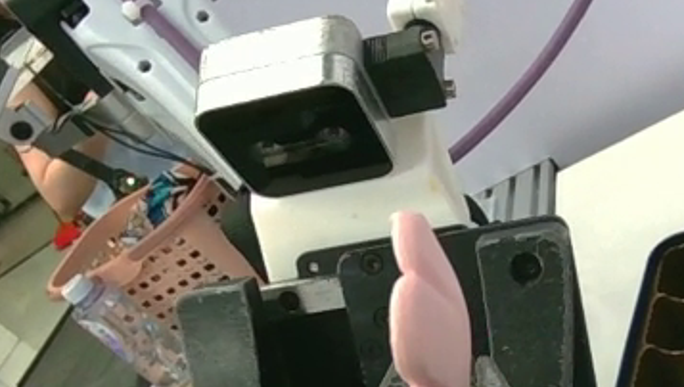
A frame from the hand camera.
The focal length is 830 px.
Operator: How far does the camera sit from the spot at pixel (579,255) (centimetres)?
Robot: 68.0 cm
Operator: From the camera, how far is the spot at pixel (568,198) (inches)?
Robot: 30.0 in
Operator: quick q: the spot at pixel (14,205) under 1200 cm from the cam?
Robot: Yes
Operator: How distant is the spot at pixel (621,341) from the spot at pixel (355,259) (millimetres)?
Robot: 414 mm
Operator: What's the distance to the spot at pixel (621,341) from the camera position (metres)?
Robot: 0.570 m
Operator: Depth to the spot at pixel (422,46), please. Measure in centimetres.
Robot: 20.8 cm
